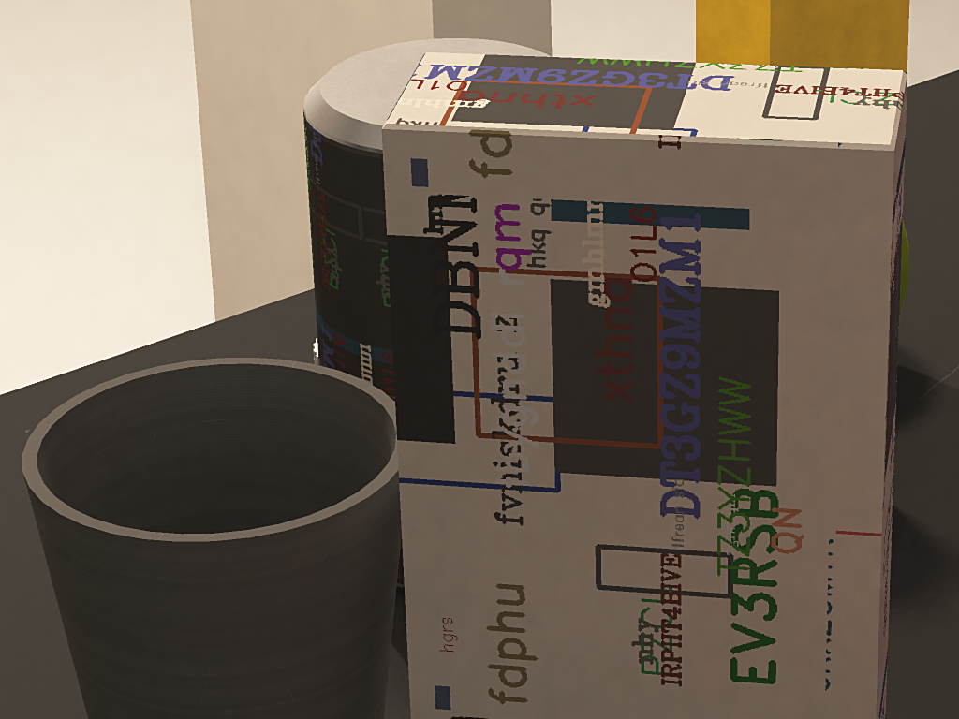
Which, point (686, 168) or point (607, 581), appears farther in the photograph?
point (607, 581)

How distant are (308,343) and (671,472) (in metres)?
0.309

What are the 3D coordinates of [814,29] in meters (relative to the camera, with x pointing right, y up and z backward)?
(0.289, 0.285, -2.599)

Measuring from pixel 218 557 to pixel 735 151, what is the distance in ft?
0.422

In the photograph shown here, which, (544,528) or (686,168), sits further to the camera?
(544,528)

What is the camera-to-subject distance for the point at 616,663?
0.579 metres

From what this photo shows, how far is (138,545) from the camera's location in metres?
0.573

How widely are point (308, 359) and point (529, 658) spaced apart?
27.5 cm

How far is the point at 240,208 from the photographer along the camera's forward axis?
2669mm

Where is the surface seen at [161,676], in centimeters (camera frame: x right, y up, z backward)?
(-6.2, -6.2, -59.1)

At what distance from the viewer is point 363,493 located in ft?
1.918

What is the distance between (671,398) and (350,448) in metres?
0.102

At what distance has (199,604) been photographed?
0.579 metres

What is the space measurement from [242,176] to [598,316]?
2.122 metres

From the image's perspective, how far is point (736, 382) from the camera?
0.547 metres

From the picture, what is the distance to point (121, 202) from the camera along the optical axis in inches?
120.86

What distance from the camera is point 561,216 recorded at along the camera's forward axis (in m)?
0.539

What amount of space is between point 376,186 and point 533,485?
0.133m

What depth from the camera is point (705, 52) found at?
2647mm

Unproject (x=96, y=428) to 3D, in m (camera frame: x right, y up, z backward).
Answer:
(-0.080, -0.014, -0.628)
